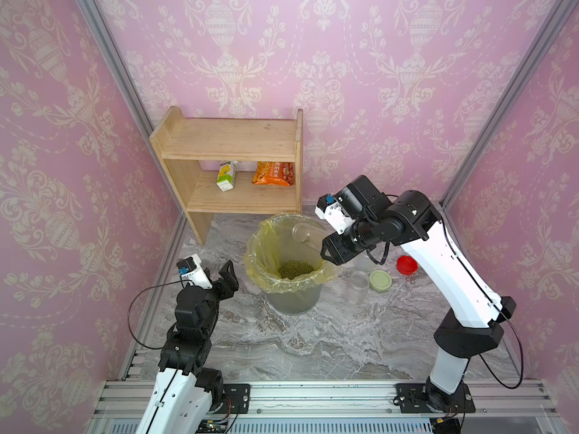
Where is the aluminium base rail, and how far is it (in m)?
(293, 412), 0.744 m
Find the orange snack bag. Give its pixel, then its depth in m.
(267, 173), 0.970 m
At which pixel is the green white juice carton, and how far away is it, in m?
(226, 179), 0.943 m
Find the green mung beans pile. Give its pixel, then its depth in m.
(290, 269), 0.975 m
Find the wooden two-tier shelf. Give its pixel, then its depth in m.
(178, 140), 0.803 m
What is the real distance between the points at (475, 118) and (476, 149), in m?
0.12
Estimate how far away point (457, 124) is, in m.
0.97
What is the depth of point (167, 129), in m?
0.78
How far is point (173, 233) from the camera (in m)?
1.19
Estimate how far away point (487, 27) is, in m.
0.74
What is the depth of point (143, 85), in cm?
87.2
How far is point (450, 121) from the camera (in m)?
0.96
